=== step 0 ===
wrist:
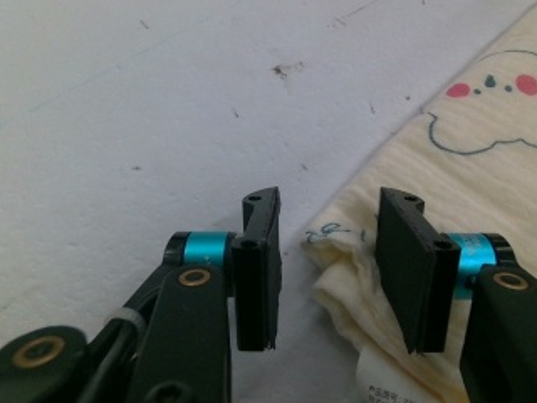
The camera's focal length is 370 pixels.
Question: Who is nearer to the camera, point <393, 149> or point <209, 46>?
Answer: Pretty sure it's point <393, 149>.

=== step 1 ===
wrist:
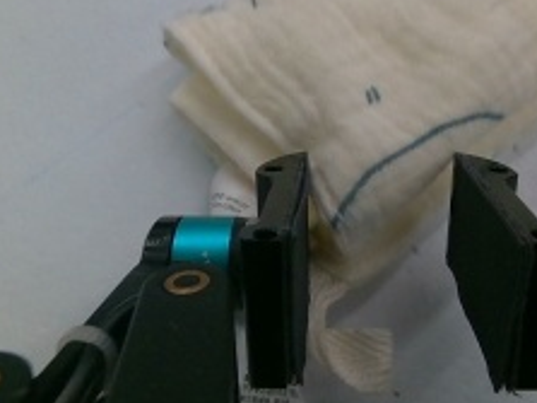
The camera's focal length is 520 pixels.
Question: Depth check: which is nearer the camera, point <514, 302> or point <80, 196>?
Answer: Point <514, 302> sits closer.

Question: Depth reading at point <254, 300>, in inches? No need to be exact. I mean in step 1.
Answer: 3 in, roughly.

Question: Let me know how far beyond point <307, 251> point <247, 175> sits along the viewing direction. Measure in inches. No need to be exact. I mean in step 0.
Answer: 1 in more distance.

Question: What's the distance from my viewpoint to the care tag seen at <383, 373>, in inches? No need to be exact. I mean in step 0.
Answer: Roughly 3 in.

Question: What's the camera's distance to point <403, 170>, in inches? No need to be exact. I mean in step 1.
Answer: I'd estimate 4 in.

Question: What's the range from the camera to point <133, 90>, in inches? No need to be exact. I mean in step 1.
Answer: Point <133, 90> sits about 6 in away.

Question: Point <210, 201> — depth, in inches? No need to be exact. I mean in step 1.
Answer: Roughly 5 in.

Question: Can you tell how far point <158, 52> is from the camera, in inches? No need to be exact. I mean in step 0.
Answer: I'd estimate 6 in.

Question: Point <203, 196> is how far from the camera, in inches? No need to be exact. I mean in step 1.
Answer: 5 in.

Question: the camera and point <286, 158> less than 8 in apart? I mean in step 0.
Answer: yep

